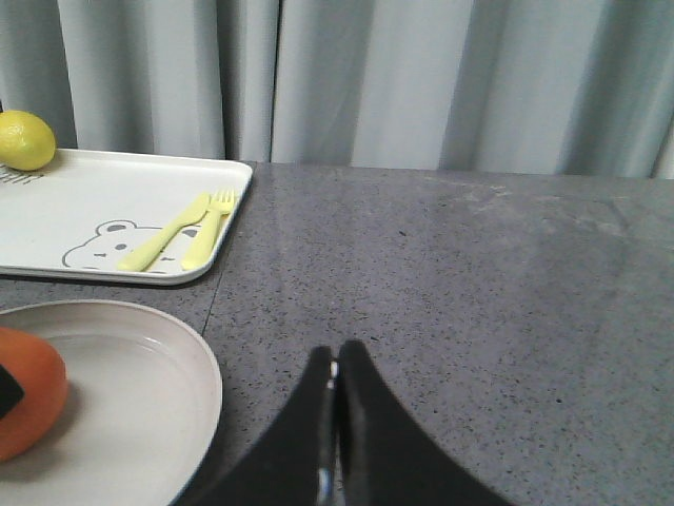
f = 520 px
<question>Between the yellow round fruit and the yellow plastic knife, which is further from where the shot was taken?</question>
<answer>yellow round fruit</answer>
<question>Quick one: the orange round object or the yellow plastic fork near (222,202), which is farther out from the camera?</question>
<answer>yellow plastic fork</answer>
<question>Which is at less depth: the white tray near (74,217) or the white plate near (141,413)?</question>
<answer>white plate</answer>
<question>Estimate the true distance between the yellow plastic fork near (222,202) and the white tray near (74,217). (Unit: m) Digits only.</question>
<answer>0.14</answer>
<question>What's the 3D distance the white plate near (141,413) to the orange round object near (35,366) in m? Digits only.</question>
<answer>0.07</answer>
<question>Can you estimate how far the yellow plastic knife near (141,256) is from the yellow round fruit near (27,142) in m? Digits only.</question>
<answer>0.24</answer>
